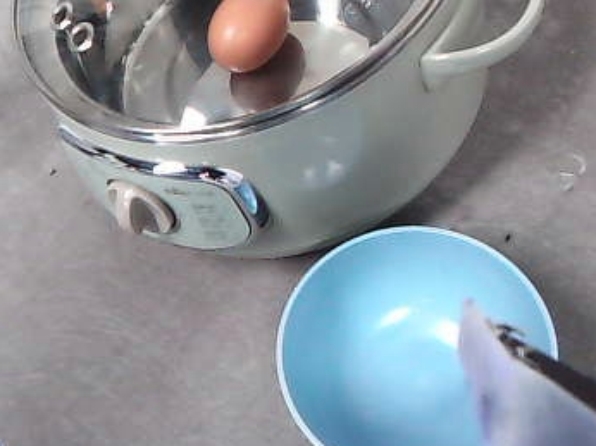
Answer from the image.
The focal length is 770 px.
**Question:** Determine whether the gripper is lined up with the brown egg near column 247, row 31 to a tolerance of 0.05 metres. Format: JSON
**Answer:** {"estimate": true}

